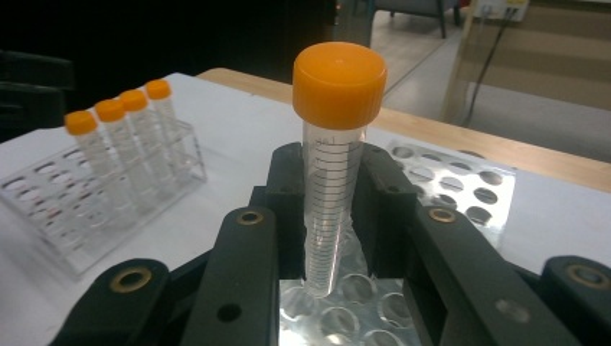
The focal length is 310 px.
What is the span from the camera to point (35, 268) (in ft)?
0.900

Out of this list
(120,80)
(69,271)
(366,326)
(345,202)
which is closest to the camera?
(345,202)

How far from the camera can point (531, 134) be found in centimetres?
160.2

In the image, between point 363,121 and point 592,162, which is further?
point 592,162

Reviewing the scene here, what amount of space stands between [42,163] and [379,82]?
33.2cm

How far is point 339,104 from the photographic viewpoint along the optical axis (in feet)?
0.212

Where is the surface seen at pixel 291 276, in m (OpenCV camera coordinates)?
(-0.004, 0.027, 0.083)

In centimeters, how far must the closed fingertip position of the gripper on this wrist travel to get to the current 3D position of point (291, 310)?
8.5

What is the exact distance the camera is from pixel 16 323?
237 mm

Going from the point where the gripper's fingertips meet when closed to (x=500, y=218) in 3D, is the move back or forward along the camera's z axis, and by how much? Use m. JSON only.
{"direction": "forward", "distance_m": 0.097}

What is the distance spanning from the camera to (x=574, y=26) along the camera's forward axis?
1092mm

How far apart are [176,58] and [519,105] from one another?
1893 millimetres

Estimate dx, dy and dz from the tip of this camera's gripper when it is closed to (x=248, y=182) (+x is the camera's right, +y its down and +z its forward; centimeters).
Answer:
(-7.4, 0.4, 24.8)

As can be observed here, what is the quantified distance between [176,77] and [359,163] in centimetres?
61.1

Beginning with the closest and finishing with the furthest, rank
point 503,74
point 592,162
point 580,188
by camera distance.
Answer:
1. point 580,188
2. point 592,162
3. point 503,74

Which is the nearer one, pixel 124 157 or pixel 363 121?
pixel 363 121

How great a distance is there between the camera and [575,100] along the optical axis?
1.196 meters

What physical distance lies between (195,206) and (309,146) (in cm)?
27.9

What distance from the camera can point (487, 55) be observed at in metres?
1.293

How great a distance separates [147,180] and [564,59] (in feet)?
4.793

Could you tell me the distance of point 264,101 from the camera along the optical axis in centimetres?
51.6

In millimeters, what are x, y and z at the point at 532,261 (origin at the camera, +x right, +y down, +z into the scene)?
(198, 77, 271)

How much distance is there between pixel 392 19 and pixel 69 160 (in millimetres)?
3980

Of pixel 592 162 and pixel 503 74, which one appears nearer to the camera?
pixel 592 162

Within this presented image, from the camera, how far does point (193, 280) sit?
0.069m

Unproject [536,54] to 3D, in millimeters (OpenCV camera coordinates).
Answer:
(885, -454, 1187)

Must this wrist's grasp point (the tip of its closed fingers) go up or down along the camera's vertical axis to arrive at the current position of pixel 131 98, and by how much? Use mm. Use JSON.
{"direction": "up", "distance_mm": 68}
